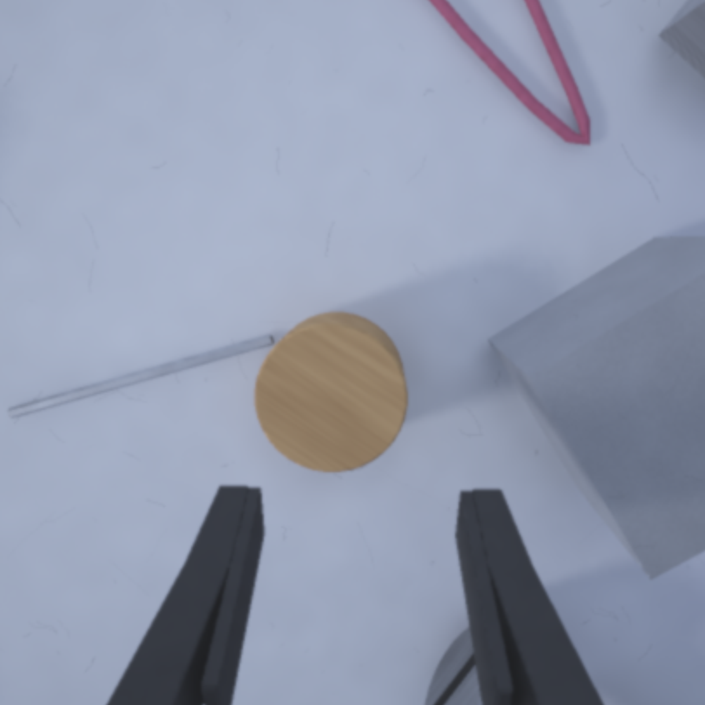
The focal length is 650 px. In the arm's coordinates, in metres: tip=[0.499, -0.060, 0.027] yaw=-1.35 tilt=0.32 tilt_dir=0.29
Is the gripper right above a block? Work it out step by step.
Block: pixel (686, 393)
Going straight down, the gripper lands at: (364, 460)
Gap right in the image: about 0.065 m
Gap up in the image: about 0.025 m
Image right, in the arm's axes = (cos(yaw), sin(yaw)) = (cos(-1.35), sin(-1.35)) = (0.219, -0.976)
Image up, in the arm's axes = (-sin(yaw), cos(yaw)) = (0.976, 0.219)
Move = gap right * image right + gap up * image up = 0.065 * (0.219, -0.976) + 0.025 * (0.976, 0.219) = (0.039, -0.058) m
Target = tip + move = (0.499, -0.060) + (0.039, -0.058) = (0.538, -0.118) m
Distance to move = sqrt(0.039^2 + (-0.058)^2) = 0.070 m
Lined up (within 0.02 m)? 0.070 >= 0.02, so no
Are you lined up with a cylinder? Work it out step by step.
Cylinder: pixel (332, 393)
Going straight down, the gripper lands at: (364, 460)
Gap right in the image: about -0.007 m
Gap up in the image: about 0.017 m
Image right, in the arm's axes = (cos(yaw), sin(yaw)) = (cos(-1.35), sin(-1.35)) = (0.219, -0.976)
Image up, in the arm's axes = (-sin(yaw), cos(yaw)) = (0.976, 0.219)
Move = gap right * image right + gap up * image up = -0.007 * (0.219, -0.976) + 0.017 * (0.976, 0.219) = (0.015, 0.011) m
Target = tip + move = (0.499, -0.060) + (0.015, 0.011) = (0.514, -0.049) m
Distance to move = sqrt(0.015^2 + 0.011^2) = 0.019 m
Lined up (within 0.02 m)? 0.019 < 0.02, so yes
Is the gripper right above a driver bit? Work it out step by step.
Driver bit: pixel (141, 375)
Going straight down, the gripper lands at: (364, 460)
Gap right in the image: about -0.063 m
Gap up in the image: about 0.015 m
Image right, in the arm's axes = (cos(yaw), sin(yaw)) = (cos(-1.35), sin(-1.35)) = (0.219, -0.976)
Image up, in the arm's axes = (-sin(yaw), cos(yaw)) = (0.976, 0.219)
Move = gap right * image right + gap up * image up = -0.063 * (0.219, -0.976) + 0.015 * (0.976, 0.219) = (0.001, 0.065) m
Target = tip + move = (0.499, -0.060) + (0.001, 0.065) = (0.500, 0.005) m
Distance to move = sqrt(0.001^2 + 0.065^2) = 0.065 m
Lined up (within 0.02 m)? 0.065 >= 0.02, so no
